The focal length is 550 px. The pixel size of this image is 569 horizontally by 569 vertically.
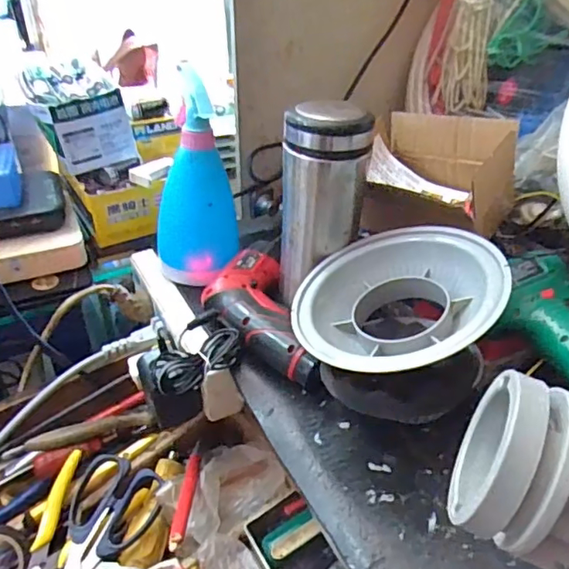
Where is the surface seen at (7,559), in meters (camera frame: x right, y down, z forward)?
(-0.251, 0.249, 0.495)

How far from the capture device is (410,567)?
332mm

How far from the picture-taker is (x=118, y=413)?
1.880 feet

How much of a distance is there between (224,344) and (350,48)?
0.401 m

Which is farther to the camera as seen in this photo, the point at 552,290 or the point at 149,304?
the point at 149,304

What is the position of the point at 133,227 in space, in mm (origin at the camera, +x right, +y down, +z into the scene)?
(-175, -66, 633)

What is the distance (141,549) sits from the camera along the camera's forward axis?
18.83 inches

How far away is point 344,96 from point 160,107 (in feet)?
0.727

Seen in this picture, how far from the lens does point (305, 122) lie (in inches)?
16.41

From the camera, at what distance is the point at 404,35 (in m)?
0.699

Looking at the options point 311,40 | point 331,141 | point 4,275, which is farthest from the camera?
point 311,40

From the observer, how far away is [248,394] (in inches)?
17.65

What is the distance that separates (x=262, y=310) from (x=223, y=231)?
0.114 metres

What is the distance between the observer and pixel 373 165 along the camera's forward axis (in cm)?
55.1

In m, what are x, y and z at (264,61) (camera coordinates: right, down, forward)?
(-0.022, -0.234, 0.574)

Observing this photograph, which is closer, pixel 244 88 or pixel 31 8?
pixel 244 88

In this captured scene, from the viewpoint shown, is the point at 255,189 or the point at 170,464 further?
the point at 255,189

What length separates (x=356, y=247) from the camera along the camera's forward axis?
0.442 metres

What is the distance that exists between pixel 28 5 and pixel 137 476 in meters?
2.422

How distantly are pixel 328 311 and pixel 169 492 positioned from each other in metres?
0.216

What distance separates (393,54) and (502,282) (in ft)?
1.487

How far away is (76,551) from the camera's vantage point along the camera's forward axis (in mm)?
466

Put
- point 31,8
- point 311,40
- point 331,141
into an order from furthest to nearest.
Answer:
point 31,8 > point 311,40 > point 331,141
